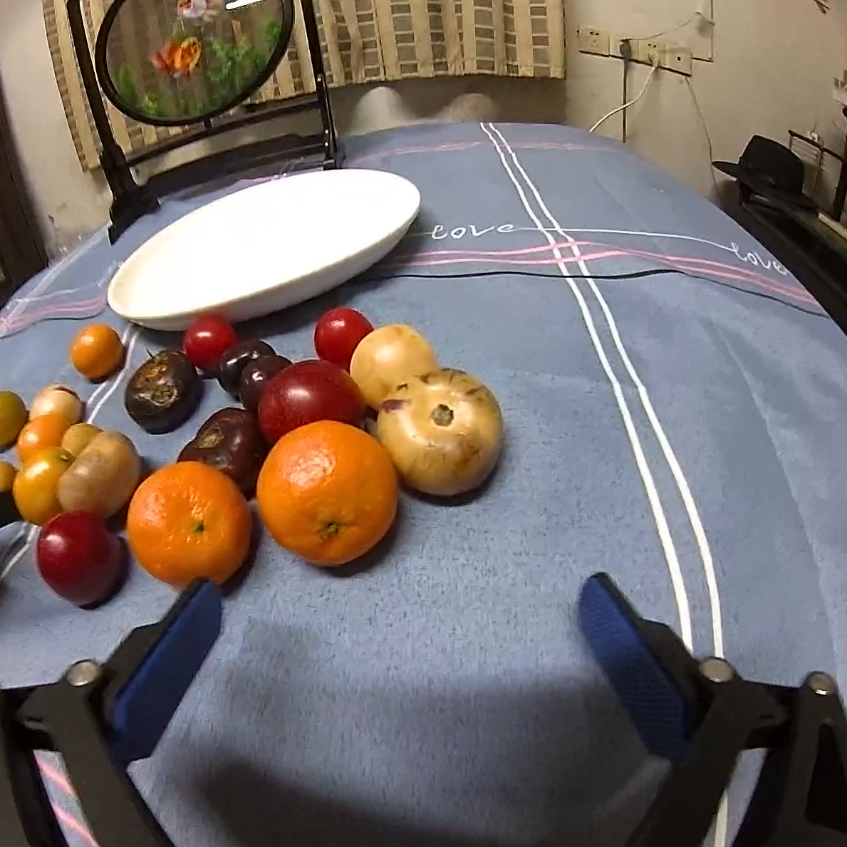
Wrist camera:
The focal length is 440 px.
(1) How far is the white oval plate at (271, 245) to the red apple at (310, 390)?
A. 12 centimetres
B. 24 centimetres
C. 45 centimetres
Solution: B. 24 centimetres
(2) What's the distance to the red apple at (310, 390) from the camera position?
A. 11 centimetres
B. 16 centimetres
C. 7 centimetres
Solution: B. 16 centimetres
(3) Wider than 2 centimetres? I mean the large citrus fruit at (326, 483).
A. No
B. Yes
Solution: B. Yes
